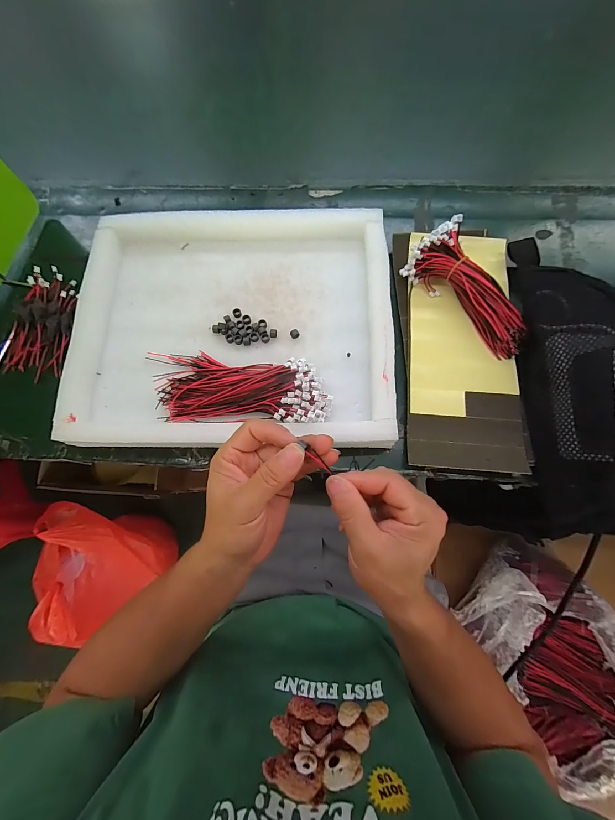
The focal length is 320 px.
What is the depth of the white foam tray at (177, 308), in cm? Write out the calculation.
Edges: (71, 333), (393, 333)
Actual size ≈ 37.8 cm
Apparent size = 393 - 71 = 322 px
Distance = focal length * actual size / apparent size = 320 * 37.8 / 322 = 37.6 cm
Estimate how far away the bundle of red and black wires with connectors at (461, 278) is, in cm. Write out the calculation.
Edges: (419, 240), (525, 331)
Actual size ≈ 16.4 cm
Apparent size = sqrt((525 - 419)^2 + (331 - 240)^2) = 140 px
Distance = focal length * actual size / apparent size = 320 * 16.4 / 140 = 37.5 cm
